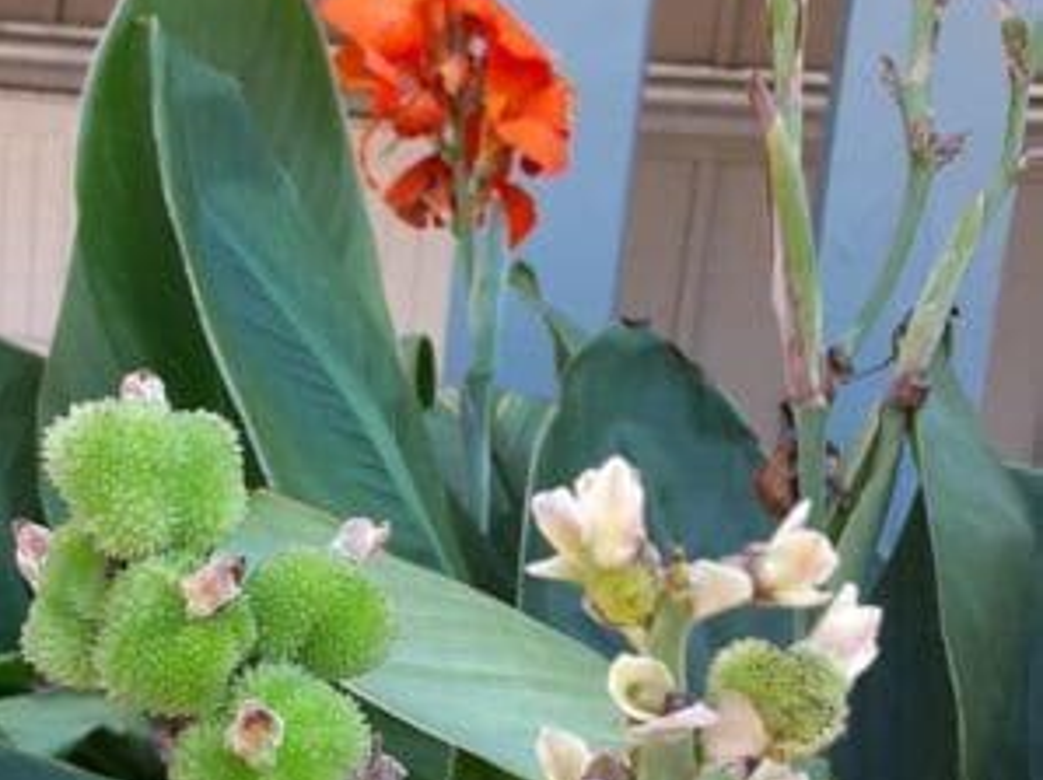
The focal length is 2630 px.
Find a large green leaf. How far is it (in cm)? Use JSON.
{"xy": [292, 302], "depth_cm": 65.8}
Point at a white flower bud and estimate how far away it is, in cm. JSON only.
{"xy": [593, 522], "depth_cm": 38.3}
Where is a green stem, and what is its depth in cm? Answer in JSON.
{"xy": [481, 355], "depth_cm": 70.3}
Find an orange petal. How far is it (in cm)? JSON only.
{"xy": [376, 19], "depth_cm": 72.2}
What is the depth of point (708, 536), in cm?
72.2
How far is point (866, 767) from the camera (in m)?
0.713
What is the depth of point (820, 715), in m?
0.383
